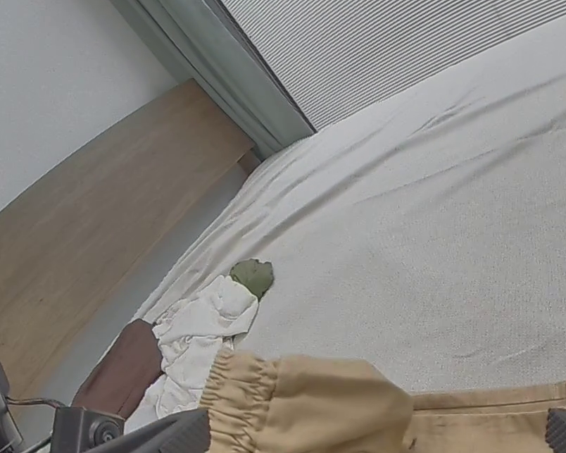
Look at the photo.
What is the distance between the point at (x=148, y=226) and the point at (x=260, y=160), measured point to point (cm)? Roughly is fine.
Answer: 60 cm
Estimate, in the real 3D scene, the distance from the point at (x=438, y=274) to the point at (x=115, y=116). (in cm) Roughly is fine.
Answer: 131 cm
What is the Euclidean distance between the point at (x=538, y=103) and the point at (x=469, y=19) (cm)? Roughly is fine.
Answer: 73 cm
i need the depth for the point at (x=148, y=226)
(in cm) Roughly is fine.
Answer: 120 cm
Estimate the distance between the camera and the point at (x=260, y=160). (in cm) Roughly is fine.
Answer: 161 cm
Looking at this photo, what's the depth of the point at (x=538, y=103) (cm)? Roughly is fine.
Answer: 44 cm
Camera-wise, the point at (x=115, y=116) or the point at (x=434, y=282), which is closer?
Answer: The point at (x=434, y=282)
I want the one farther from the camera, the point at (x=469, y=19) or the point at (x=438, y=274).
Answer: The point at (x=469, y=19)
